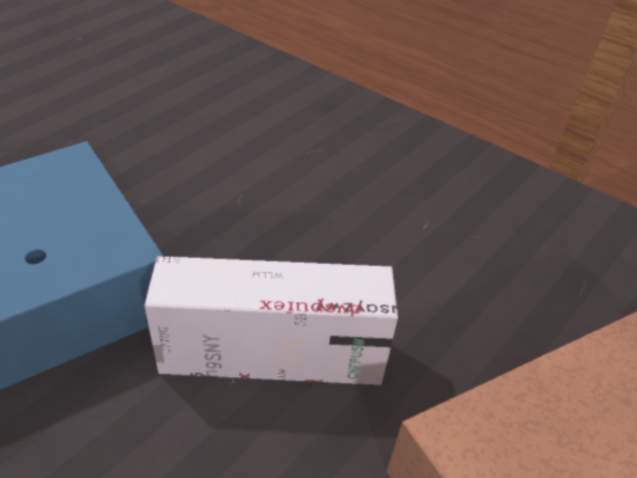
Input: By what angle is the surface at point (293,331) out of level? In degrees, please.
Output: 90
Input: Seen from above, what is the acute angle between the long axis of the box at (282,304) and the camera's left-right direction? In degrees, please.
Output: 0
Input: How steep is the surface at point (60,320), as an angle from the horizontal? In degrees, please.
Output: 90
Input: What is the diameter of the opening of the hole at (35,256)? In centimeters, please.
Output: 1.0
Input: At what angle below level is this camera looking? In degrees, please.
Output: 43
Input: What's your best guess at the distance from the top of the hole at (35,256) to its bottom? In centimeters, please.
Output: 0.6
